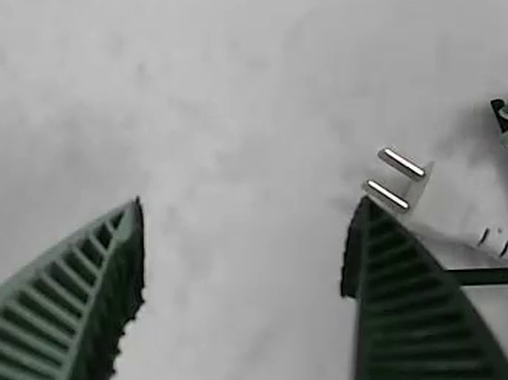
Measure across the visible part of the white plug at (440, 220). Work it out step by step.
Actual size ≈ 1.8 cm
Edge pixels: (429, 237), (462, 192)
Size in the image = √((462 − 429)² + (237 − 192)²) = 56 px
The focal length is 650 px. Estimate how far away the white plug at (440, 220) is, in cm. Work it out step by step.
Distance = focal length × actual size / size in the image = 650 × 1.8 / 56 = 20.9 cm
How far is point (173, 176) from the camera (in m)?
0.22
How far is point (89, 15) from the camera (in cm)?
24.1
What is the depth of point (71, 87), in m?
0.23
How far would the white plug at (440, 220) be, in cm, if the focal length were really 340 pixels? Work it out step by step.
Distance = focal length × actual size / size in the image = 340 × 1.8 / 56 = 10.9 cm
